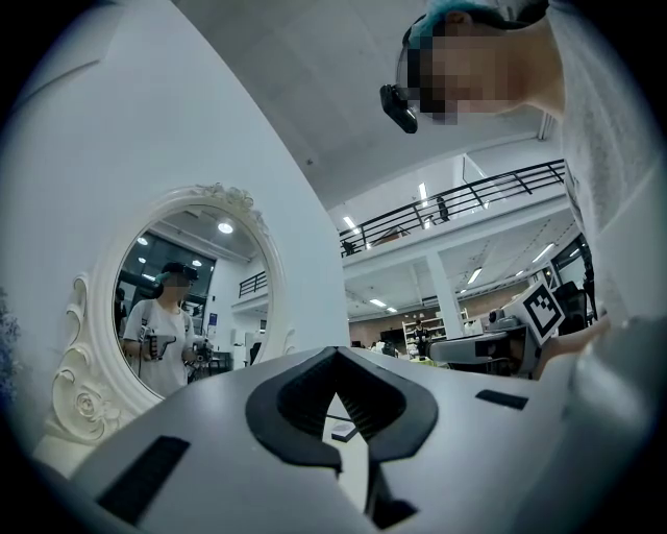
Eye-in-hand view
Operator: Which is nearer to the camera, would you say: the spot at pixel (249, 159) or the spot at pixel (388, 270)?
Robot: The spot at pixel (249, 159)
Operator: How far does the camera sit from the spot at pixel (320, 131) in feet?
Robot: Approximately 10.5 feet
Operator: depth of the spot at pixel (248, 209)
I need it in feet.
Robot: Approximately 1.6 feet
Operator: Estimate the true distance between the spot at pixel (388, 270) and the spot at pixel (370, 262). I need it in feet.
Robot: Approximately 1.4 feet
Operator: Camera-to-spot at pixel (370, 262) range in feet?
Robot: Approximately 10.6 feet
Operator: What's the front-to-back distance from the spot at pixel (297, 285) to the spot at pixel (349, 277), relative to the camera in feet?
Robot: Approximately 9.0 feet
Operator: how far is the spot at pixel (297, 285) from the spot at pixel (248, 209) in real life
I need it in feet.
Robot: Approximately 1.1 feet
